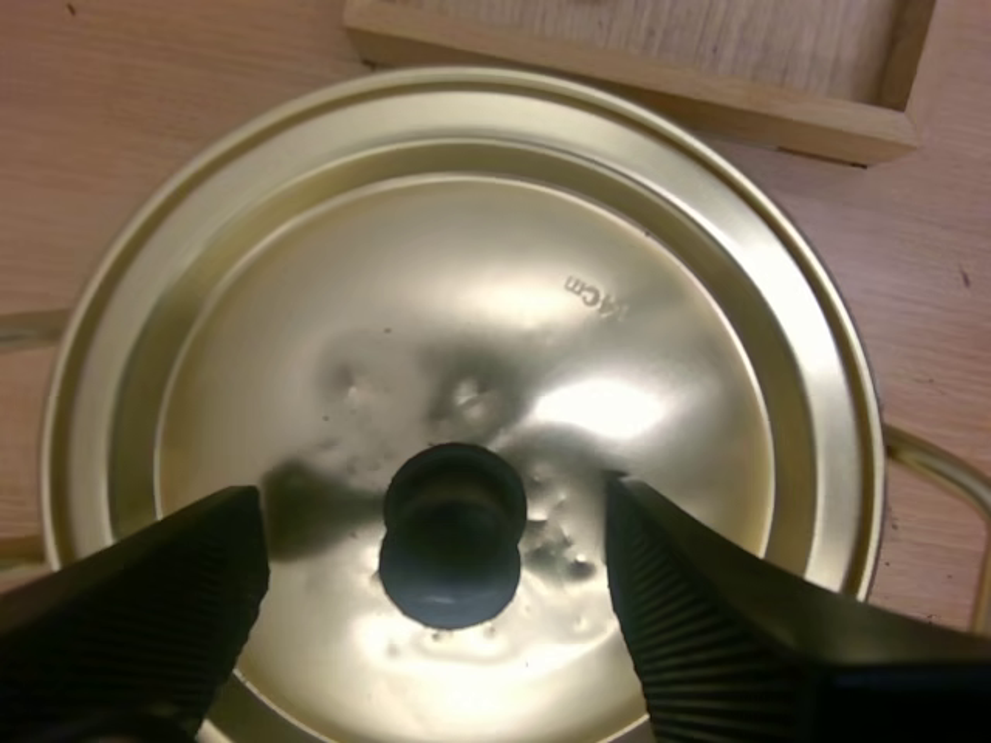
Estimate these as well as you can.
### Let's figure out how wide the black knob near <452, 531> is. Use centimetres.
2.3 centimetres

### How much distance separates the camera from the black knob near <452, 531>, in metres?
0.098 metres

